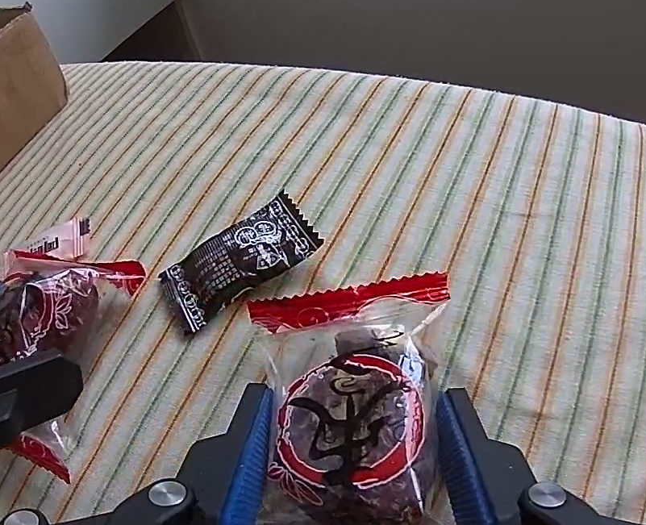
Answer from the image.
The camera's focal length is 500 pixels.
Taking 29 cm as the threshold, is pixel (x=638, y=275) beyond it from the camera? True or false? False.
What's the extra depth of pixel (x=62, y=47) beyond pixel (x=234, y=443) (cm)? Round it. 41 cm.
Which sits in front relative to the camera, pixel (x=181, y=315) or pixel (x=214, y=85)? Pixel (x=181, y=315).
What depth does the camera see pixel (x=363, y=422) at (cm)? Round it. 10 cm.
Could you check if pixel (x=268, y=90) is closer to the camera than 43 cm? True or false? True.
